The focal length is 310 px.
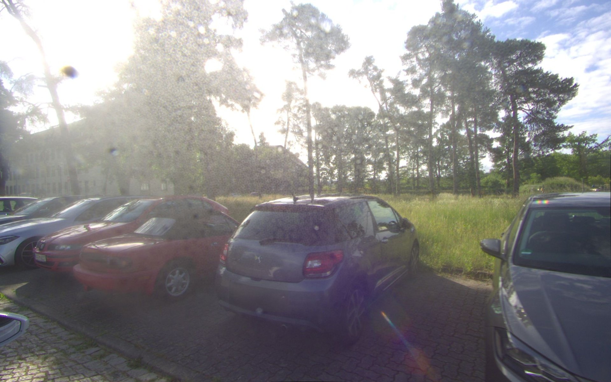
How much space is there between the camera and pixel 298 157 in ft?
203

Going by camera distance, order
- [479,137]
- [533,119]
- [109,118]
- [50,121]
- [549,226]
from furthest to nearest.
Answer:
[479,137]
[533,119]
[50,121]
[109,118]
[549,226]

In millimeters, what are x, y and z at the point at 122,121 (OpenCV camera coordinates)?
(-7864, -3113, 13401)

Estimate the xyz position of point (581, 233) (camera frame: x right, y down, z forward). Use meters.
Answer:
(3.32, 0.42, 3.76)

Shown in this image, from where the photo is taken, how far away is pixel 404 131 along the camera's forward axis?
54.7 metres

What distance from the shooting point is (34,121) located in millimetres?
23985

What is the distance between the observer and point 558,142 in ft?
117

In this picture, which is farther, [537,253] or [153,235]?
[153,235]

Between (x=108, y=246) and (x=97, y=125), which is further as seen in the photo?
(x=97, y=125)

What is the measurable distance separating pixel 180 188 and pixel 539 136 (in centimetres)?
4017

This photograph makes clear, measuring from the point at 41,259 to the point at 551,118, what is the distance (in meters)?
48.3

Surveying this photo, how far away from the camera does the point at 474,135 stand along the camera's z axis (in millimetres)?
47935

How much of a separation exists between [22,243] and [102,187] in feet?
196

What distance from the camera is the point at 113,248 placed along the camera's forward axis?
4.15 meters

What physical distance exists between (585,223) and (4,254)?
9774 mm

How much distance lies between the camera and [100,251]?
4136 mm

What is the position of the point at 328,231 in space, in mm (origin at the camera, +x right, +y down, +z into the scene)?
(228, 340, 3138)

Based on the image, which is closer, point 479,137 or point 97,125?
point 97,125

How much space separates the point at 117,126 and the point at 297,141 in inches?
1860

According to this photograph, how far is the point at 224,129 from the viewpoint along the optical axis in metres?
16.5

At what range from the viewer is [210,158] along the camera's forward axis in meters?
17.9

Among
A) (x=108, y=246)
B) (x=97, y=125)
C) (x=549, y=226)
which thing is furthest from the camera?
(x=97, y=125)

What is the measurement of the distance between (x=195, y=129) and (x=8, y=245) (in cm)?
1082
